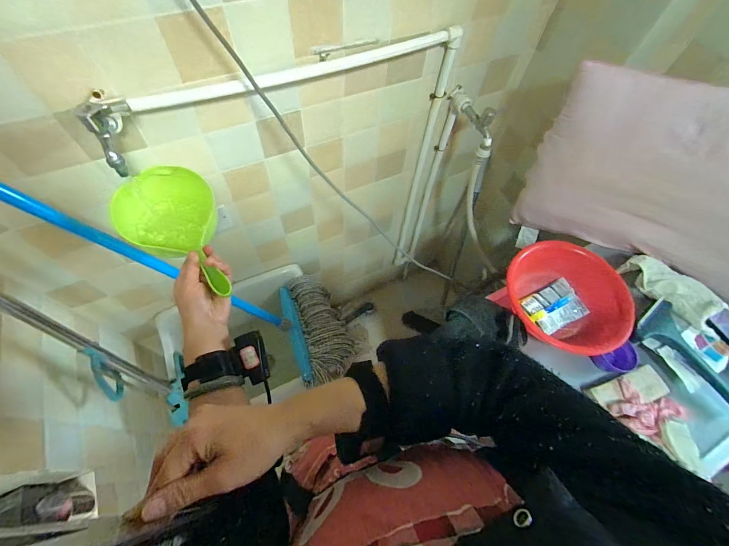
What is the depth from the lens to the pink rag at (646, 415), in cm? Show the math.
Opposite edges: (615, 380), (685, 419)
Real size across the line of sight ≈ 15.2 cm
Apparent size = √((685 − 615)² + (419 − 380)²) = 80 px
Focal length ≈ 330 px
Depth = focal length × real size / apparent size = 330 × 15.2 / 80 = 62.7 cm
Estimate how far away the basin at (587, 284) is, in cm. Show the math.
Opposite edges: (508, 302), (634, 302)
Real size across the line of sight ≈ 27.6 cm
Apparent size = 634 − 508 = 126 px
Depth = focal length × real size / apparent size = 330 × 27.6 / 126 = 72.3 cm
